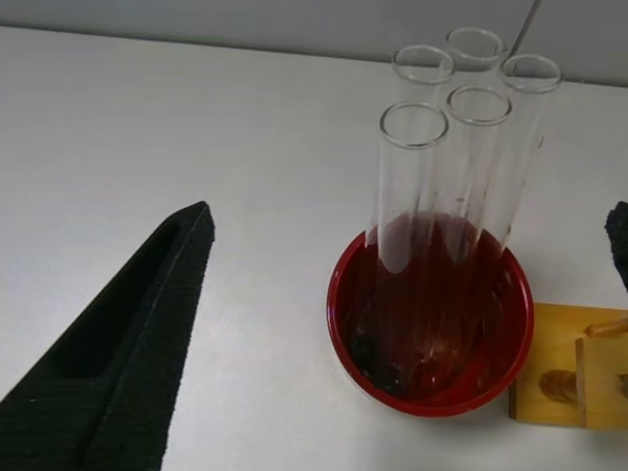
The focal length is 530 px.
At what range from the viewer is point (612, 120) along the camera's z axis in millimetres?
331

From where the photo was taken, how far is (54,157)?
1.138 ft

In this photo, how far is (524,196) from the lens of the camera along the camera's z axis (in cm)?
31.7

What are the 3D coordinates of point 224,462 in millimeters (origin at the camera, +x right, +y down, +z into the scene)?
(-46, 118, 278)

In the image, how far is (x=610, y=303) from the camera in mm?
291

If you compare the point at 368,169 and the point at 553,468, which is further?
the point at 368,169

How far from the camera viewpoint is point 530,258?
0.996 ft

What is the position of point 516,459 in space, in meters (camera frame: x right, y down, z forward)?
(0.108, 0.120, 0.269)

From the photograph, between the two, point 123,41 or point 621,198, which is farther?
point 123,41

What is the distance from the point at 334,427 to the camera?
281mm

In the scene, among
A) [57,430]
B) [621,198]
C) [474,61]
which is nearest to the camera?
[57,430]

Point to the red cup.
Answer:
(430,316)

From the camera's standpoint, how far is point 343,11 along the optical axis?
0.32 metres

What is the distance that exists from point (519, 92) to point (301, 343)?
21.9cm

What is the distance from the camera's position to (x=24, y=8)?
36.4 centimetres

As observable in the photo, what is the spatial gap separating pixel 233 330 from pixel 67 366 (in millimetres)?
225

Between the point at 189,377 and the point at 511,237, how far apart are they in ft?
0.67

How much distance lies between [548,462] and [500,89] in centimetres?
23.6
